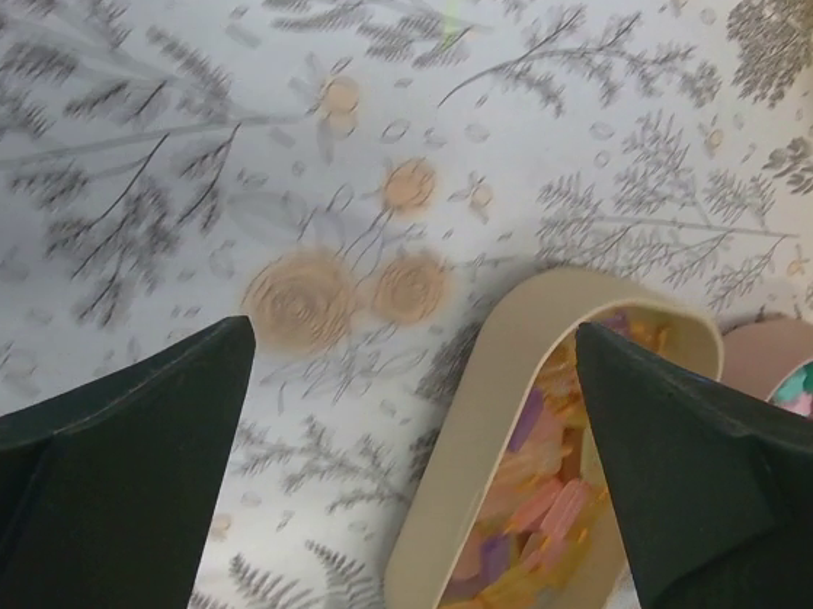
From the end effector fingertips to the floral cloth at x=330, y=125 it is 7.4 centimetres.
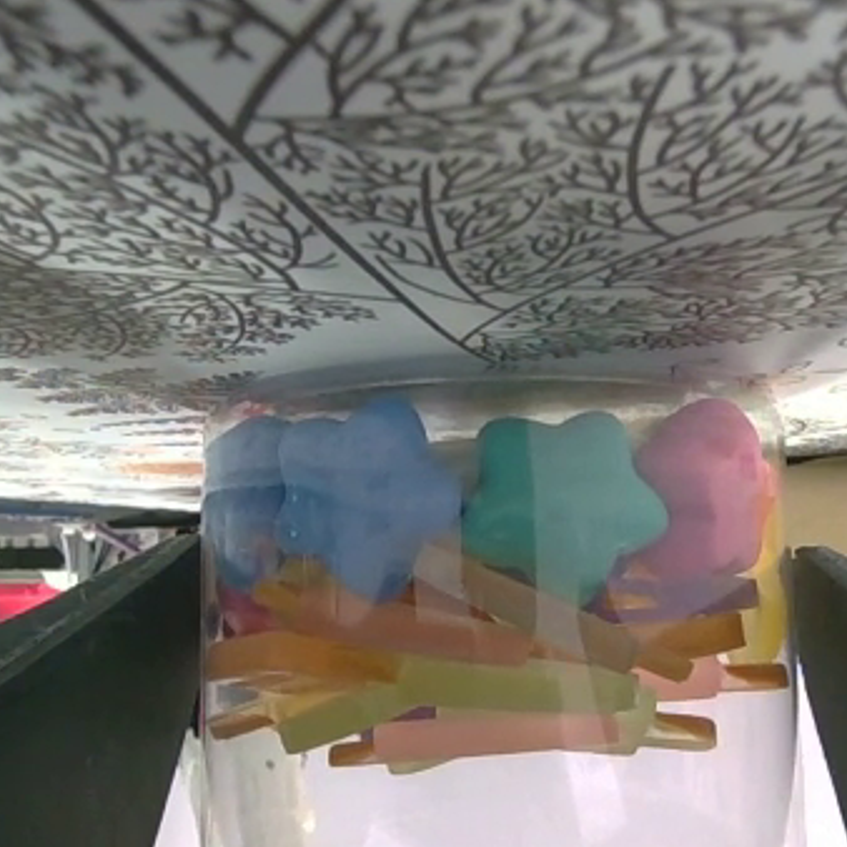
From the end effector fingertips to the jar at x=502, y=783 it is 4.3 centimetres.
